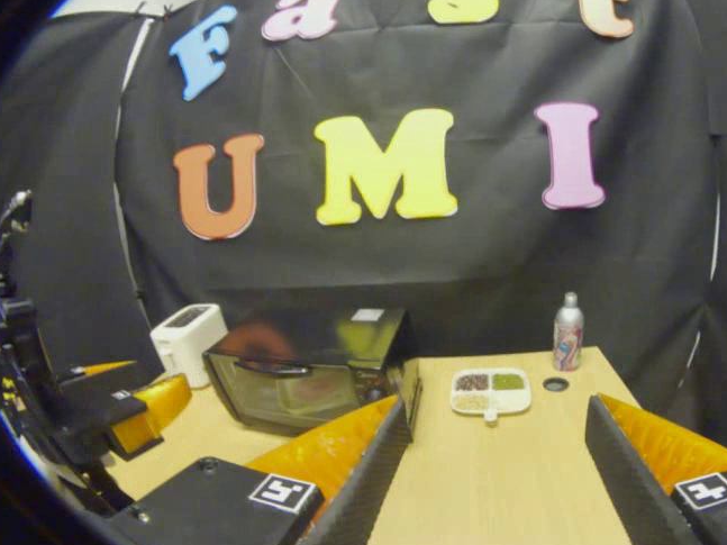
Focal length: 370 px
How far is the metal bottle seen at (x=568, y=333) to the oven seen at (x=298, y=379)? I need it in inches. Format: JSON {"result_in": 20.6}
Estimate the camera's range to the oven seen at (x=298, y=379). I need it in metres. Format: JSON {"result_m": 0.542}
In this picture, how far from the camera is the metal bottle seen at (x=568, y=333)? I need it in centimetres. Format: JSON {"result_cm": 62.5}
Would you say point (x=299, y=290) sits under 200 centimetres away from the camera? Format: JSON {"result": true}
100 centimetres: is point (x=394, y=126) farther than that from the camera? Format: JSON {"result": false}
